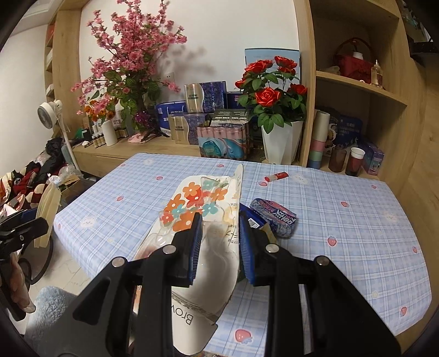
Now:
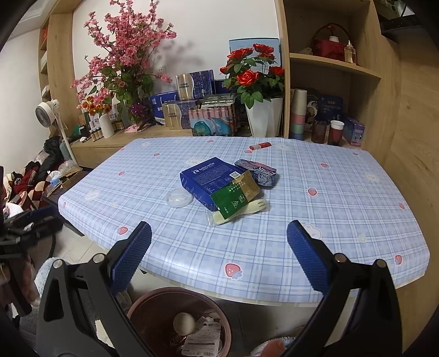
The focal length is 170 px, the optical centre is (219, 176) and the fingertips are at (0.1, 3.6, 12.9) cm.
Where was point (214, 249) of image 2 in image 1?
[224, 313]
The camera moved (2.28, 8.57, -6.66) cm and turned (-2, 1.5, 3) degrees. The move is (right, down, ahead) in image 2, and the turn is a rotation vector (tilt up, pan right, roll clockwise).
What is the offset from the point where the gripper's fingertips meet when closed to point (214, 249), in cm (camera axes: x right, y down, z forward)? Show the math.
In image 1: (224, 313)
Lens distortion: too large to triangulate
Depth by eye ≈ 28.7 cm
Right of the camera ≈ -0.9 cm
Down from the camera ≈ 13.3 cm
Offset = (right, down, depth) − fingertips = (-0.9, 13.3, 28.7) − (0.1, 3.6, 12.9) = (-1.0, 9.7, 15.8) cm
Between the fingers? no
